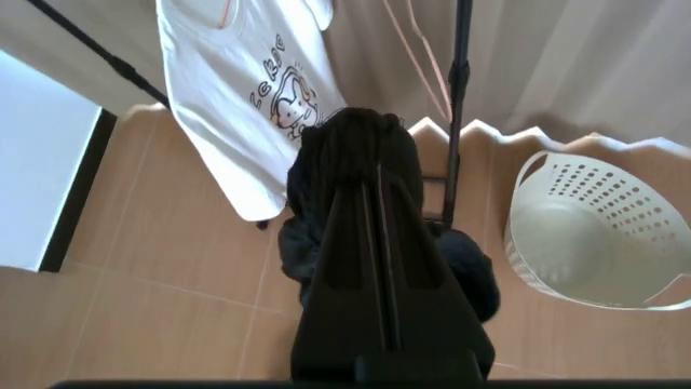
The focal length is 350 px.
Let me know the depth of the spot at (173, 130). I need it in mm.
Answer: I'd say 1724 mm.
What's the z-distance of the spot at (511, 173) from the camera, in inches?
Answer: Around 49.8 in.
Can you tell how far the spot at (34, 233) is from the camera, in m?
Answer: 1.473 m.
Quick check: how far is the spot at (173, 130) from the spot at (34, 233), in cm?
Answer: They're about 72.2 cm apart.
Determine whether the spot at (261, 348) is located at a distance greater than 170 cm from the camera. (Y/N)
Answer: N.
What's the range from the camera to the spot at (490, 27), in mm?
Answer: Maybe 875 mm.
